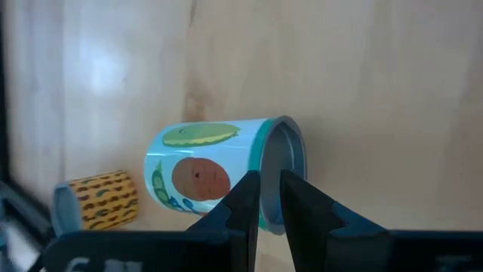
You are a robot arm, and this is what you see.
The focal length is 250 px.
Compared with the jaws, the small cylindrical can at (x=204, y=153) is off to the left.
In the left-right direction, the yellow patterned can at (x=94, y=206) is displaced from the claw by 15.6 cm left.
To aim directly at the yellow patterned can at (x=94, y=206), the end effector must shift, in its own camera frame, down.
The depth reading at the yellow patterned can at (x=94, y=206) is 23.6 cm.
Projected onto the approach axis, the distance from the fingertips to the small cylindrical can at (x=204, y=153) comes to 2.1 cm.
